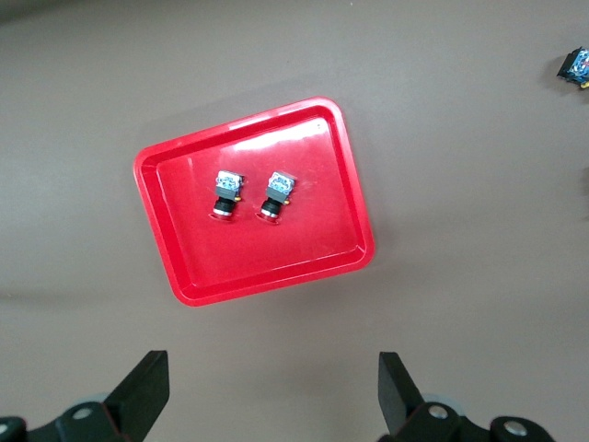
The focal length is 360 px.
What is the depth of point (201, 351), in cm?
62.7
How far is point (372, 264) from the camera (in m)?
0.573
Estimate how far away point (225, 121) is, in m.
0.557
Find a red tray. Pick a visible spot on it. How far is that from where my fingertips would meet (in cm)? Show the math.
Where the fingertips would meet: pixel (275, 359), depth: about 16.4 cm
Red tray: pixel (215, 260), depth: about 59.6 cm
Ahead = object depth - fingertip depth = 59.6 - 16.4 = 43.2 cm
Right of the fingertips: about -12.6 cm
Down from the fingertips: about -0.4 cm
Straight-line distance = sqrt(ahead^2 + right^2 + down^2) = sqrt(43.2^2 + (-12.6)^2 + (-0.4)^2) = 45.0 cm
